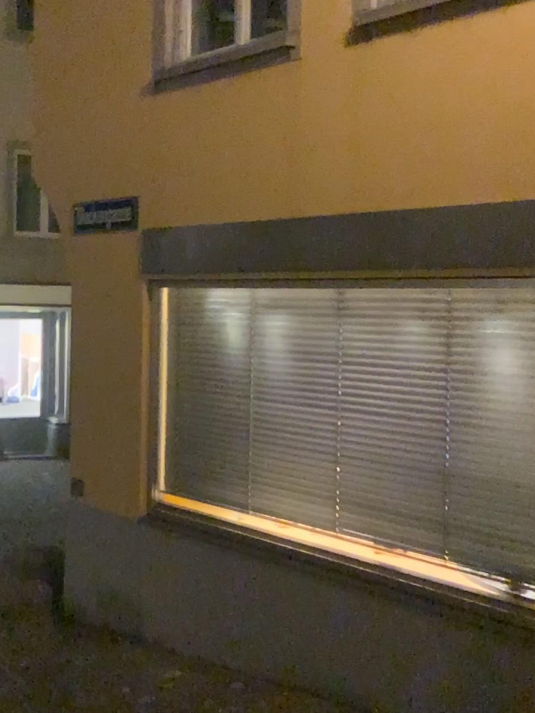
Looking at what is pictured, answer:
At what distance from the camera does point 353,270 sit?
474 cm

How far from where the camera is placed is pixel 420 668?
447 centimetres

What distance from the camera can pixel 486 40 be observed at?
409 cm

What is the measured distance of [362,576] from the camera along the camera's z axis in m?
4.80

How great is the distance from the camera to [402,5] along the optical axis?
440 centimetres

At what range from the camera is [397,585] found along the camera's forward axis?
15.1 feet

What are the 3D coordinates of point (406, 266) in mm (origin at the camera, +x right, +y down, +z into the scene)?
(658, -429, 4477)

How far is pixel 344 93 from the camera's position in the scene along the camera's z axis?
15.4ft

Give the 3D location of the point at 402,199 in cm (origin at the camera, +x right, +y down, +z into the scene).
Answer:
(64, -74, 447)

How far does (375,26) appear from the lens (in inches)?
178

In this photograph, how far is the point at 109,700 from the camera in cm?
489
